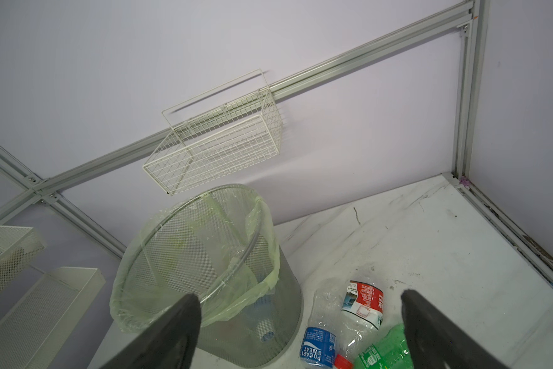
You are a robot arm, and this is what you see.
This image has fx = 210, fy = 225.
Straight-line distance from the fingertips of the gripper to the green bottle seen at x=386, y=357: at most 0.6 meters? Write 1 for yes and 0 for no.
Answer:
1
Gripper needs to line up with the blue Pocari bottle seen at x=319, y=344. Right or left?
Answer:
right
